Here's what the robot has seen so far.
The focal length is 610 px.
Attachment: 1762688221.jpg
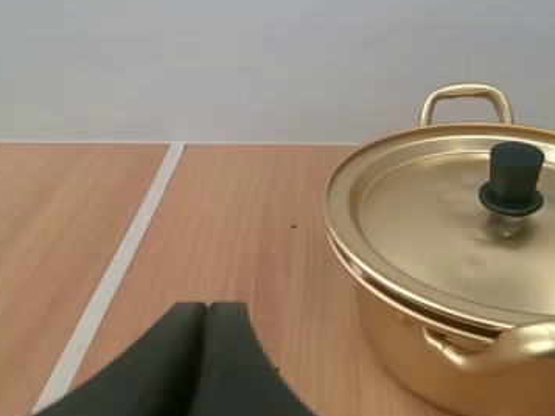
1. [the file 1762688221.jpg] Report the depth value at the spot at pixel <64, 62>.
19 inches
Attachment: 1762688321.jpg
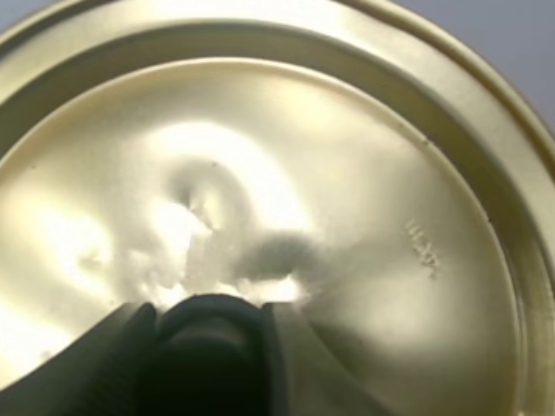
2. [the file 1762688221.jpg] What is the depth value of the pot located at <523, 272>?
9 inches
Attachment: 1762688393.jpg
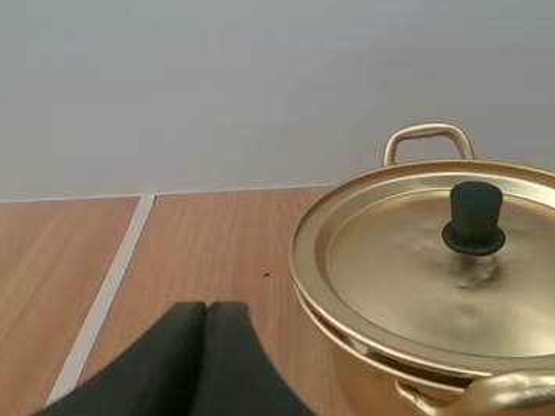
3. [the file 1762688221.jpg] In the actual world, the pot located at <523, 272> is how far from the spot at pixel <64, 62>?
15 inches
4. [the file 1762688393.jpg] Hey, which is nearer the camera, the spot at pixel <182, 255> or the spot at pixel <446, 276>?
the spot at pixel <446, 276>
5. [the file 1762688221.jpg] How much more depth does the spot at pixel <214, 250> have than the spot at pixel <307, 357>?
3 inches
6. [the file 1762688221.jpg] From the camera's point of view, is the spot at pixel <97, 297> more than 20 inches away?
no
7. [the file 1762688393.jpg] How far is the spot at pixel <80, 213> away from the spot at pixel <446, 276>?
13 inches
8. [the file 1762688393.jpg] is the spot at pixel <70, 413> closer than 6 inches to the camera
yes
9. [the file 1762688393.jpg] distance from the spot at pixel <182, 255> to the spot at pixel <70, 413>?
14 inches
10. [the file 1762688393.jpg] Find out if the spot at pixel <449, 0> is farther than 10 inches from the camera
yes
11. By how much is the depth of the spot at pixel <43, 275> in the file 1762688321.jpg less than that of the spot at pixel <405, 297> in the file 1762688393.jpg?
4 inches
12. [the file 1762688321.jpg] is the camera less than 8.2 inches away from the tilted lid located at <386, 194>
yes
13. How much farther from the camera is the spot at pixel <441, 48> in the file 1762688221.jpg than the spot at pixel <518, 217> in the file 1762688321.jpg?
12 inches
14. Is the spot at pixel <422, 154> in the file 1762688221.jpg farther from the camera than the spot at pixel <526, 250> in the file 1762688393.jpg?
yes
